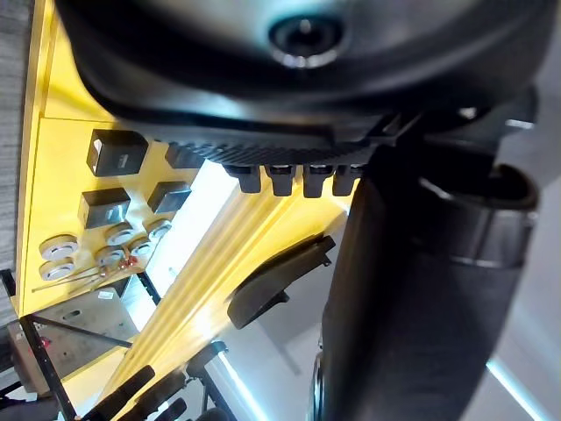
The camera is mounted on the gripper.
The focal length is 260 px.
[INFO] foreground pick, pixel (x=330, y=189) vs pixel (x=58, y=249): pixel (x=330, y=189)
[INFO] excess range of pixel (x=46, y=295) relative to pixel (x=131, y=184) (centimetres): 16.8
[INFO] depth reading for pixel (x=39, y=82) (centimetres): 45.9
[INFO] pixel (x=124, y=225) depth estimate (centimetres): 95.5
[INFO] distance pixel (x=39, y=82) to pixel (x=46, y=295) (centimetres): 88.3
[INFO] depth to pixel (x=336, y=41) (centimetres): 4.2
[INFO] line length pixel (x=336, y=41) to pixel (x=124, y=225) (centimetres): 110.4
